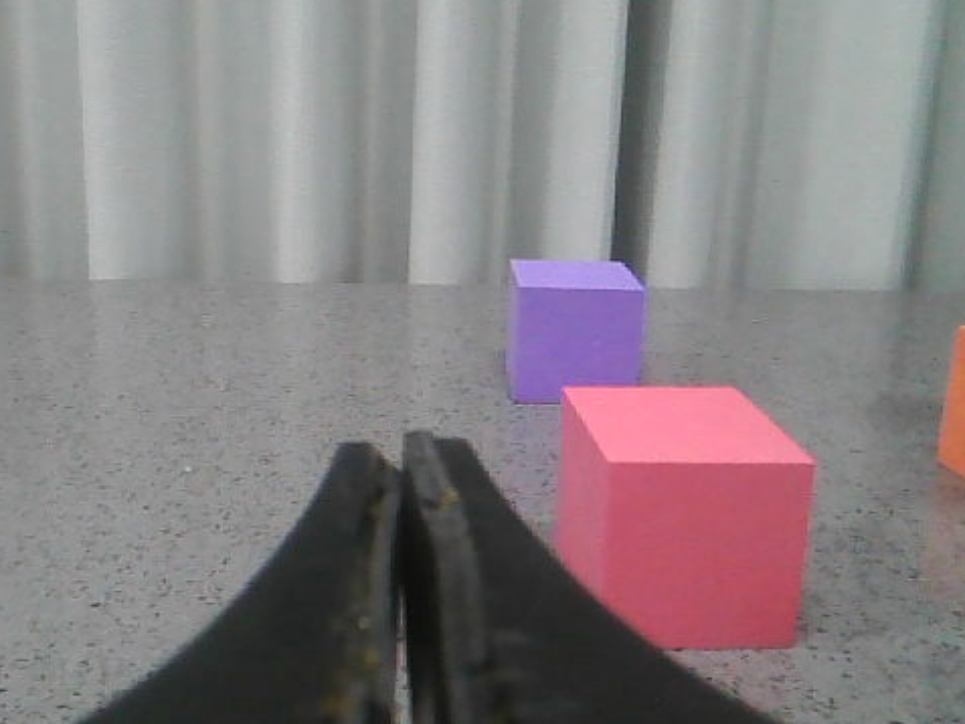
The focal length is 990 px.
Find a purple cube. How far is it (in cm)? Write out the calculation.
Pixel: (573, 310)
Edges: (511, 330), (642, 333)
Size in the image = √((642 − 511)² + (333 − 330)²) = 131 px
Physical size ≈ 6.4 cm
Distance = focal length × physical size ÷ size in the image = 990 × 6.4 ÷ 131 = 48.4 cm
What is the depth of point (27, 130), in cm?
72.9
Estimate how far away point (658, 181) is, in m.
0.725
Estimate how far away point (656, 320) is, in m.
0.642
